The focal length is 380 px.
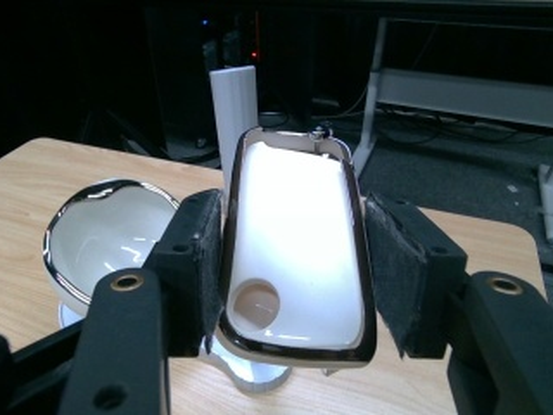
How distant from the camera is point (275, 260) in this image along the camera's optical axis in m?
0.085

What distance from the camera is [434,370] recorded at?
32.2 cm

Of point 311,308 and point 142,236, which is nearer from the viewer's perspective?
point 311,308

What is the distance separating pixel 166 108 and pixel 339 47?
0.982m

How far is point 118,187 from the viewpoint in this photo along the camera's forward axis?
327mm

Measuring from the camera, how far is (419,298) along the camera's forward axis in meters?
0.073

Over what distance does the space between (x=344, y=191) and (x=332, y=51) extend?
2120mm

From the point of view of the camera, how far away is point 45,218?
497 mm

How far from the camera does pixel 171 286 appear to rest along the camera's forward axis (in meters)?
0.069

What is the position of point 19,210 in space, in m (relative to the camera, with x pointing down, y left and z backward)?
(0.004, 0.362, -0.512)

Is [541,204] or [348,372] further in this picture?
[541,204]

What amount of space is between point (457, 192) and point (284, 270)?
5.377ft

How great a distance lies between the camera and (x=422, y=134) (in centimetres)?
192.4

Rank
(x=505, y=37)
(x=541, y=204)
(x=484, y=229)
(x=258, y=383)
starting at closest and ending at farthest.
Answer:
(x=258, y=383)
(x=484, y=229)
(x=541, y=204)
(x=505, y=37)

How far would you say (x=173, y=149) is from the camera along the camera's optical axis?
1837 mm

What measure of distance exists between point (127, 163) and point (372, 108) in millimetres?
1278

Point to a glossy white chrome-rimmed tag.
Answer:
[294,251]

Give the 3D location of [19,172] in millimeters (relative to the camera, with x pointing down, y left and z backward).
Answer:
(-57, 415, -588)
